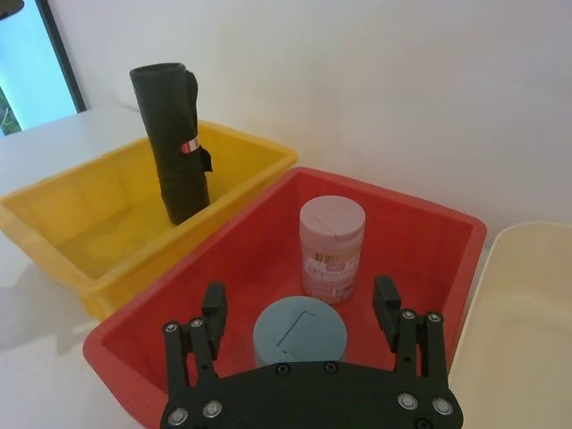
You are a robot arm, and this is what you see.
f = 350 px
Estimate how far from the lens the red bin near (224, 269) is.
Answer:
about 0.281 m
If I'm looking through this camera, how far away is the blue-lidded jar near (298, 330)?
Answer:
about 0.184 m
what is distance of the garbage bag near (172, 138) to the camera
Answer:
about 0.323 m
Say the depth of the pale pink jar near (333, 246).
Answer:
about 0.250 m
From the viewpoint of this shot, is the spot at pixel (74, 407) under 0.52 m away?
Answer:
yes
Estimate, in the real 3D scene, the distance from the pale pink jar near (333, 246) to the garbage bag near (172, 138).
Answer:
about 0.182 m
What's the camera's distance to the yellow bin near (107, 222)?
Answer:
about 0.388 m
